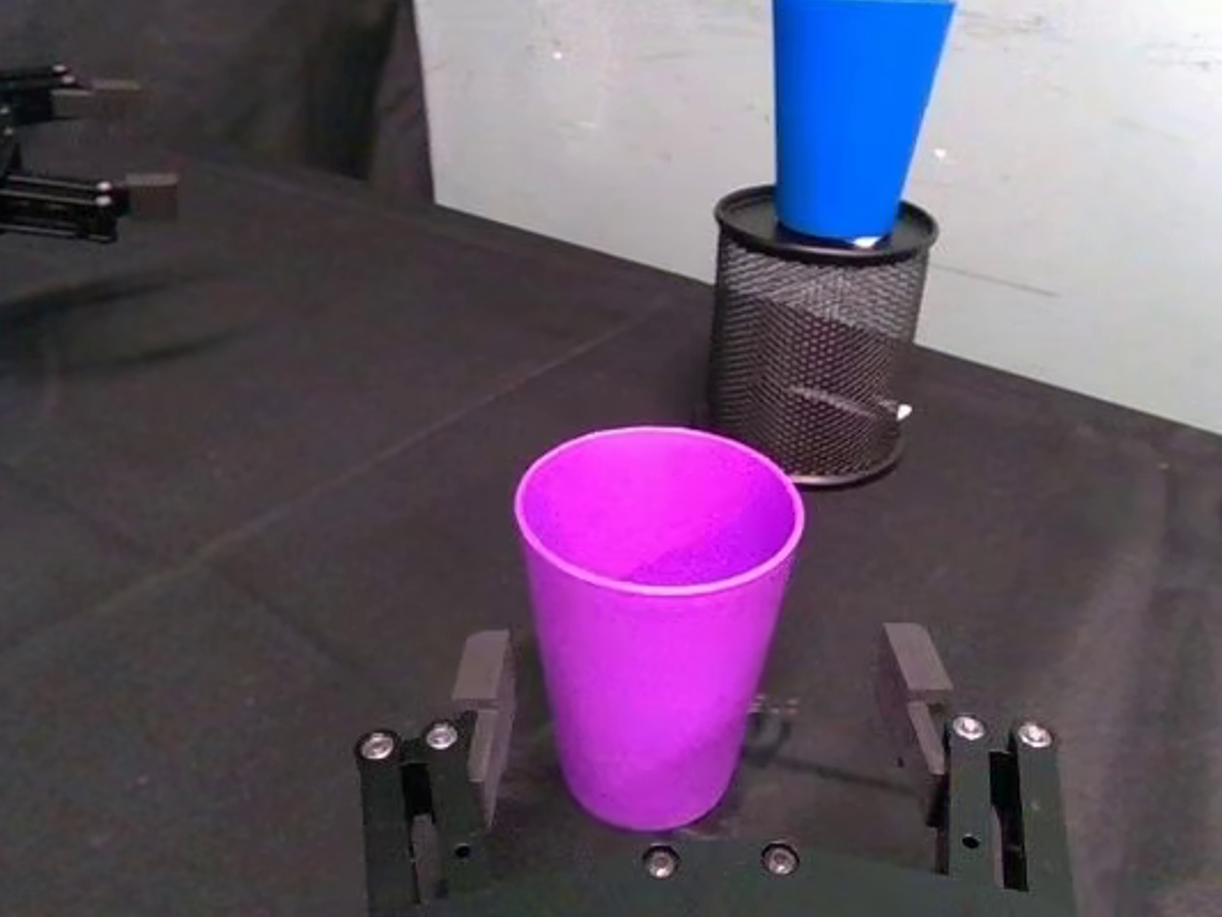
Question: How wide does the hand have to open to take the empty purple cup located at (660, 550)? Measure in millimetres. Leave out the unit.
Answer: 52

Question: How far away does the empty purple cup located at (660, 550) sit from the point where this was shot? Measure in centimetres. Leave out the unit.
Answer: 23.8

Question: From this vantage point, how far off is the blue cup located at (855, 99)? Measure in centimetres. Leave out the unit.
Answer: 30.1

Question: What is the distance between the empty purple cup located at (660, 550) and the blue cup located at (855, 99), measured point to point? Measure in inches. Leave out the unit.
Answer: 6.5

